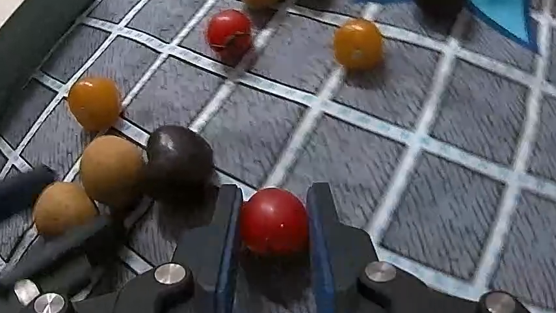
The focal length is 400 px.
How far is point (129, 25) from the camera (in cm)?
20.0
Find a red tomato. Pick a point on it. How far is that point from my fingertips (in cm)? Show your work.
Where the fingertips would meet: pixel (275, 207), depth ≈ 12.9 cm
Red tomato: pixel (274, 220), depth ≈ 10.9 cm
Ahead = object depth - fingertip depth = 10.9 - 12.9 = -2.0 cm
Right of the fingertips ≈ -0.1 cm
Down from the fingertips ≈ -0.2 cm
Total distance = √(ahead² + right² + down²) = √((-2.0)² + (-0.1)² + (-0.2)²) = 2.0 cm
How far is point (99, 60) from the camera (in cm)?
19.0
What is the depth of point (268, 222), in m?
0.109
